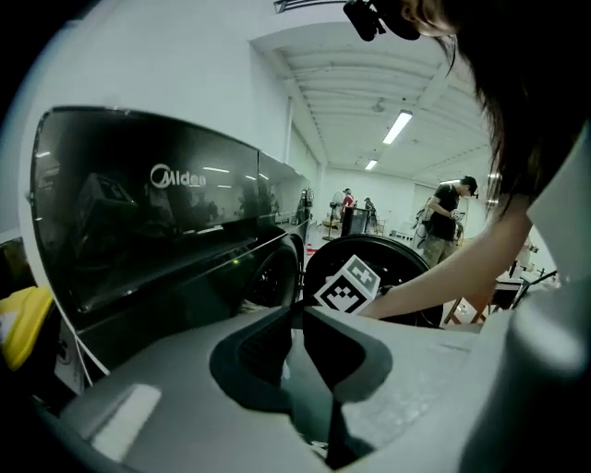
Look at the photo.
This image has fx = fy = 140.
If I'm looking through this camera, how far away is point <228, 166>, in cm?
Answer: about 12.1 cm
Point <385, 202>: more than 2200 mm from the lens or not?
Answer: yes
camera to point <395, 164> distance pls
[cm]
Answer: about 396.3 cm
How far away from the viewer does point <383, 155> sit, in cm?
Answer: about 343.8 cm
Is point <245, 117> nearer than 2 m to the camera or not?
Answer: yes
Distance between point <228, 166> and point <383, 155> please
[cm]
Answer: about 491.4 cm
